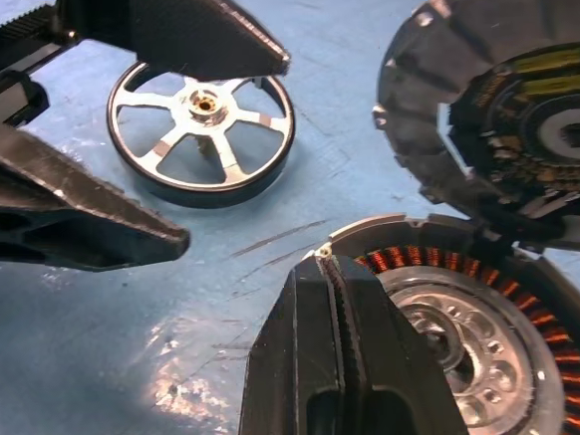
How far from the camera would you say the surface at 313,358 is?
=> 2.4 in
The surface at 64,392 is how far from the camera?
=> 4.7 in
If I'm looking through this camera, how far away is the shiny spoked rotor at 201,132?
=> 6.7 in
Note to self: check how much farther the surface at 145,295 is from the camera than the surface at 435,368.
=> 3.1 in
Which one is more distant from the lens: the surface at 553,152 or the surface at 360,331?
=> the surface at 553,152
